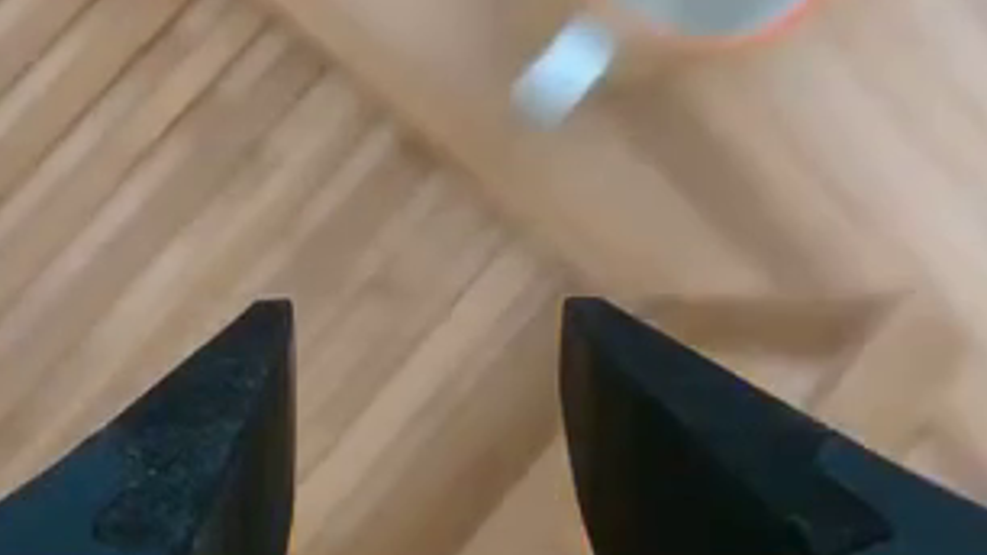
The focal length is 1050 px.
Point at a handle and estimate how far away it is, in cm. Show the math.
Position in the image: (575, 59)
Opposite edges: (527, 113), (605, 27)
Span in pixels = √((605 - 527)² + (113 - 27)²) = 116 px
True span ≈ 3.3 cm
Distance from the camera = focal length · true span / span in pixels = 1050 · 3.3 / 116 = 29.9 cm
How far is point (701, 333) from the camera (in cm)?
38.7
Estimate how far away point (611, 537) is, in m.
0.091
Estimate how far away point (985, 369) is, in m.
0.389
